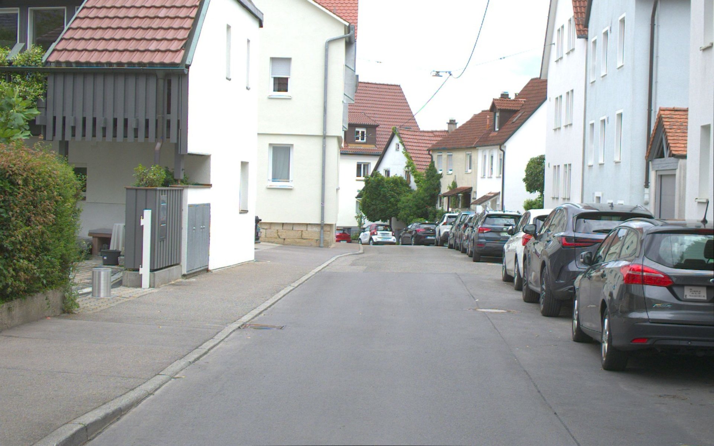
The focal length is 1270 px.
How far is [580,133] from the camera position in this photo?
1895 inches

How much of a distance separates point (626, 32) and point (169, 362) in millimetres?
29113

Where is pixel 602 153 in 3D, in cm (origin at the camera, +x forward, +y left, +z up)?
(4273, -831, 217)

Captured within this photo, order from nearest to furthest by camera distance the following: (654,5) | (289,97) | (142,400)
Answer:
(142,400)
(654,5)
(289,97)

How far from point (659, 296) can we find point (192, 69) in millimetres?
13040

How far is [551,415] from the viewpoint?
371 inches

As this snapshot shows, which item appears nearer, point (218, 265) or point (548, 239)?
point (548, 239)

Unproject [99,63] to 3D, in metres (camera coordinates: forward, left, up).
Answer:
(23.25, 4.66, 2.81)

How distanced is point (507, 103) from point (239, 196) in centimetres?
5087

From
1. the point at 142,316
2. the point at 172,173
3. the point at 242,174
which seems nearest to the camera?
the point at 142,316

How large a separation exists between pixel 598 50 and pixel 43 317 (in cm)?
3315

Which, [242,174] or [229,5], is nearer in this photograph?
[229,5]

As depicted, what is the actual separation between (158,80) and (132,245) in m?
3.27

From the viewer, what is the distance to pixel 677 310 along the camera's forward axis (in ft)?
37.3

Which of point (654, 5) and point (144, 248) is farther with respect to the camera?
point (654, 5)

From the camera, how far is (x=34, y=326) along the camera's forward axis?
13850 millimetres

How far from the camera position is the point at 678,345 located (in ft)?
37.0

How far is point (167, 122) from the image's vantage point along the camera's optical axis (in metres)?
22.9

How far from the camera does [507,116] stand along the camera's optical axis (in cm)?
7681

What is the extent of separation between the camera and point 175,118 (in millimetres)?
22739

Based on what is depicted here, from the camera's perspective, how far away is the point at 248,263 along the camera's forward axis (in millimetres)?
28195

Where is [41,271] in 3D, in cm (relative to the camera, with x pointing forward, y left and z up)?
(1364, 335, -56)

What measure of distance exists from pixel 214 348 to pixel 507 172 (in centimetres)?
6237
